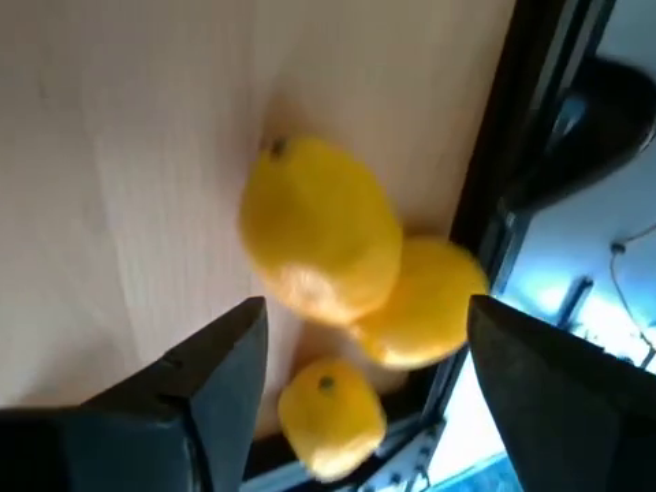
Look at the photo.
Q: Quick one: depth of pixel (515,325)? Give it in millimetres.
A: ~88 mm
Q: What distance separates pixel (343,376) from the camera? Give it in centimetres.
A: ~20.7 cm
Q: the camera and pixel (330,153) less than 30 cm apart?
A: yes
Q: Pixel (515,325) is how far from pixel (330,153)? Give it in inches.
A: ~2.9 in
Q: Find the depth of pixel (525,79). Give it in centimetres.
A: ~16.5 cm
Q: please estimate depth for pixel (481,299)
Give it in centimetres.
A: ~10.3 cm
